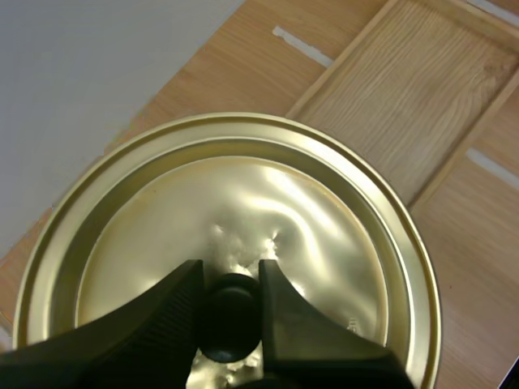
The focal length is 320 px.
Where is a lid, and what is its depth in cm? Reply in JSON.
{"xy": [231, 190], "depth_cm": 14.2}
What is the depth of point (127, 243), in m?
0.136
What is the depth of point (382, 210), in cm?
13.4
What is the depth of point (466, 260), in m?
0.295
